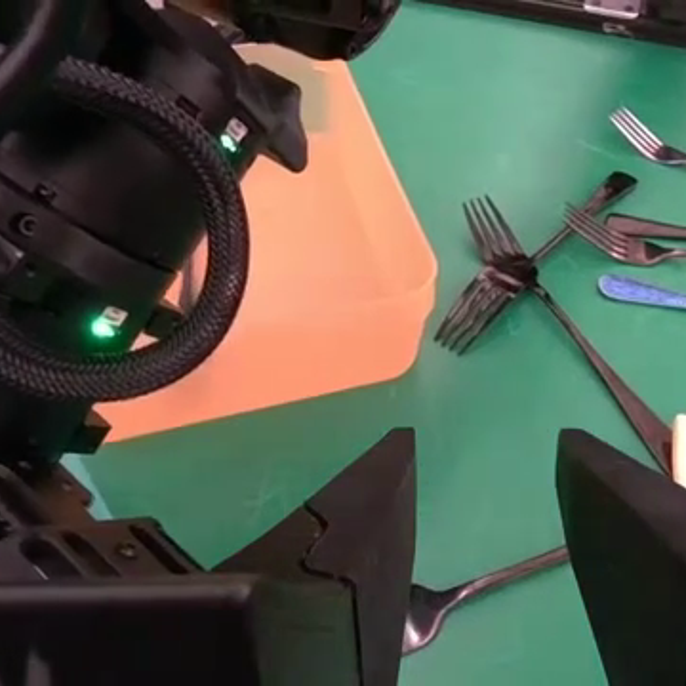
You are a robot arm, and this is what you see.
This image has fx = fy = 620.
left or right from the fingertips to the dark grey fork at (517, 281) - Right.
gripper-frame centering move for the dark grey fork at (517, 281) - 38 mm right and 29 mm down.
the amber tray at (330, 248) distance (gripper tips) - 290 mm.
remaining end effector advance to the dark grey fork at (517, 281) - 250 mm.
